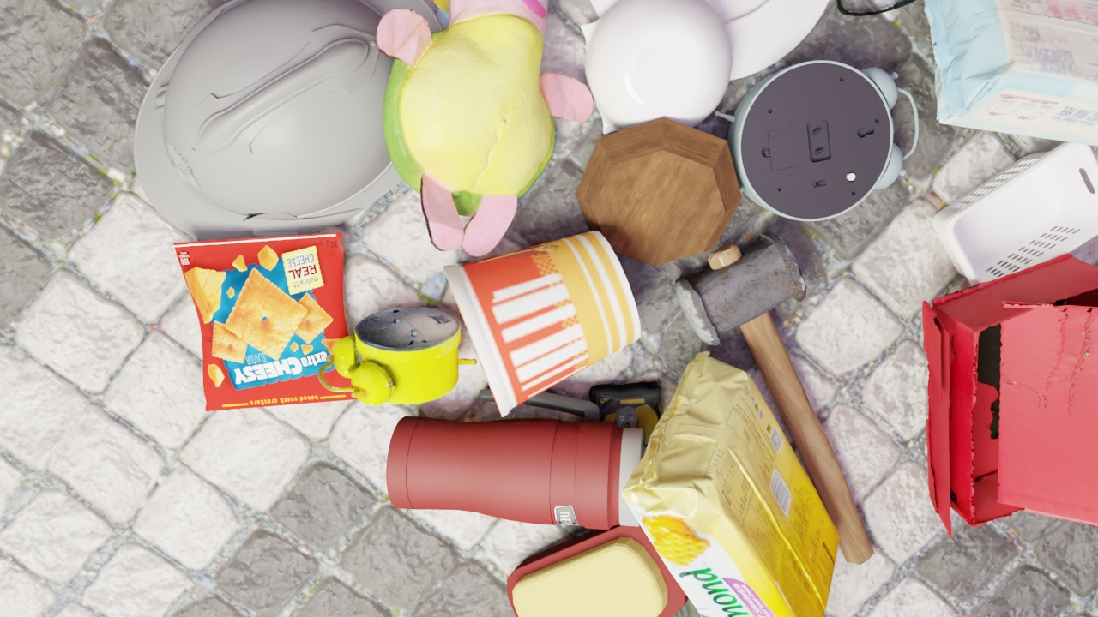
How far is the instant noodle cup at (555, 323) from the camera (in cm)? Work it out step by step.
Edge pixels: (473, 345), (629, 283)
True size across the view ≈ 13.2 cm
Size in pixels = sqrt((629 - 473)^2 + (345 - 283)^2) = 168 px
Focal length ≈ 790 px
Distance from the camera = focal length * true size / size in pixels = 790 * 13.2 / 168 = 62.1 cm
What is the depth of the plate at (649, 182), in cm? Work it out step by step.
Edge pixels: (576, 193), (740, 193)
True size across the view ≈ 12.9 cm
Size in pixels = 740 - 576 = 164 px
Distance from the camera = focal length * true size / size in pixels = 790 * 12.9 / 164 = 62.1 cm
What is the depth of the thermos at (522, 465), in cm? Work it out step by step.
Edge pixels: (387, 454), (643, 454)
True size across the view ≈ 20.9 cm
Size in pixels = 643 - 387 = 256 px
Distance from the camera = focal length * true size / size in pixels = 790 * 20.9 / 256 = 64.5 cm
